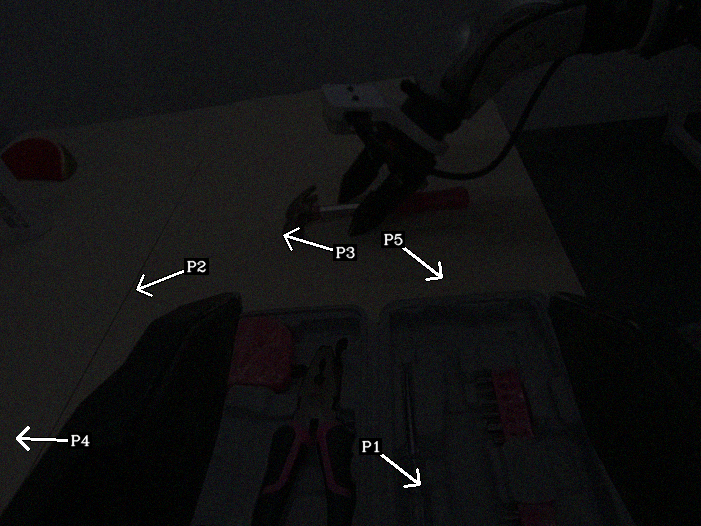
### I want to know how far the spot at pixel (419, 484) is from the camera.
Its depth is about 235 millimetres.

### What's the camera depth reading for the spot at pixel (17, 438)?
I'd estimate 325 millimetres.

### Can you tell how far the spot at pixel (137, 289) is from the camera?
Estimated at 425 millimetres.

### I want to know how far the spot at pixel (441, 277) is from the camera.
Roughly 355 millimetres from the viewpoint.

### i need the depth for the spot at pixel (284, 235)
The camera is 426 millimetres from the spot at pixel (284, 235).

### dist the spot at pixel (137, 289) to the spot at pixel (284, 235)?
My estimate is 151 millimetres.

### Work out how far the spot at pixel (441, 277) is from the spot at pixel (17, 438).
I'd say 341 millimetres.

